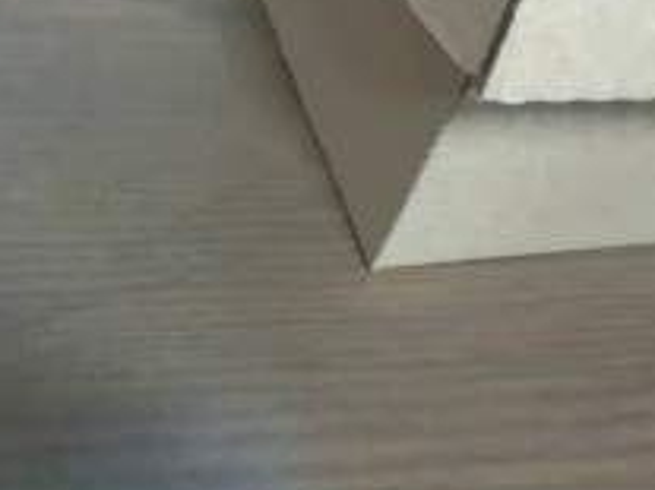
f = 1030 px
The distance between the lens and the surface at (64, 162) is 26 centimetres.
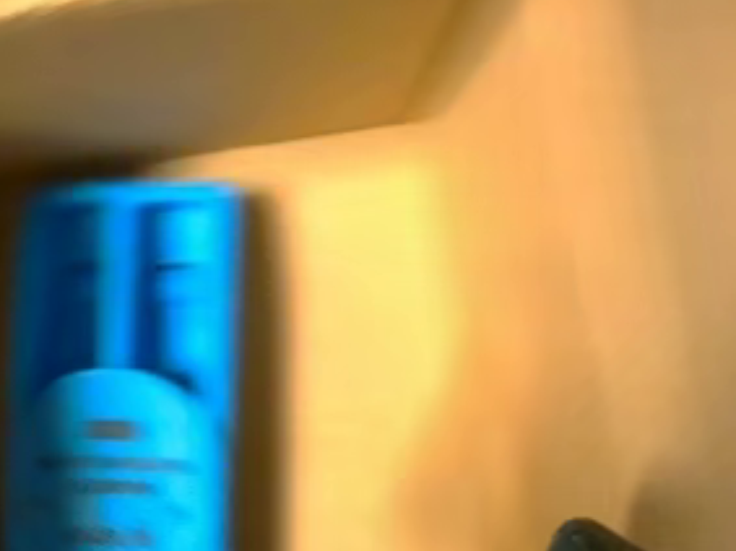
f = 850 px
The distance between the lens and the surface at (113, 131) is 19 centimetres.
